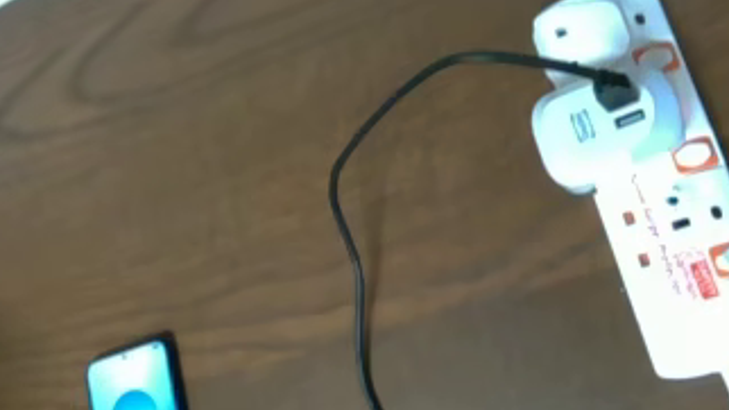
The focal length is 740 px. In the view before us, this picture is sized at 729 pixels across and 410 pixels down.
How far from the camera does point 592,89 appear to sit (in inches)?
13.76

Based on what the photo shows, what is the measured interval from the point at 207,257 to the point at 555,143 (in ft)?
0.840

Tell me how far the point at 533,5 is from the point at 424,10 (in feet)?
0.226

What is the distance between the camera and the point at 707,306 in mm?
342

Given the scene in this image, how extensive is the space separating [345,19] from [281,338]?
0.692 feet

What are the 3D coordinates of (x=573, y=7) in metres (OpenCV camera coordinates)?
(0.113, -0.106, 0.391)

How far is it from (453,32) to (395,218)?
0.119 metres

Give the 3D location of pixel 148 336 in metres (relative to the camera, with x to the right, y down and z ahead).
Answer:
(-0.149, 0.091, 0.512)

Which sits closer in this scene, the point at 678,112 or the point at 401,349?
the point at 678,112

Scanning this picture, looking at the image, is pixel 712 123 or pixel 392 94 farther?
pixel 392 94

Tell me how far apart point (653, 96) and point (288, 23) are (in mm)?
259

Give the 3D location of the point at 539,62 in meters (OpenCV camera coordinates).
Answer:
(0.094, -0.076, 0.390)

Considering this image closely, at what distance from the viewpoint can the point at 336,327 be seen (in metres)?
0.453

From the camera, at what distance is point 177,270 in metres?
0.511

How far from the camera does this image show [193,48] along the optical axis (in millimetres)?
535

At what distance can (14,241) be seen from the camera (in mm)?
582

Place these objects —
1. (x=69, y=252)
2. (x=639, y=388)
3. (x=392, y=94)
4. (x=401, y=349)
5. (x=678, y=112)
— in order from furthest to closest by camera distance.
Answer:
(x=69, y=252), (x=392, y=94), (x=401, y=349), (x=639, y=388), (x=678, y=112)

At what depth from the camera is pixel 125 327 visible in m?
0.522

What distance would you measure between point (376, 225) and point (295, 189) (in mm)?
64

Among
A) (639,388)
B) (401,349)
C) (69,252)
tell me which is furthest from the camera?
(69,252)

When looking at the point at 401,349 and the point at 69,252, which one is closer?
the point at 401,349

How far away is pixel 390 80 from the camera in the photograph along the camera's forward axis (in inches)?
18.25

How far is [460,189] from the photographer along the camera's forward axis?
17.02 inches
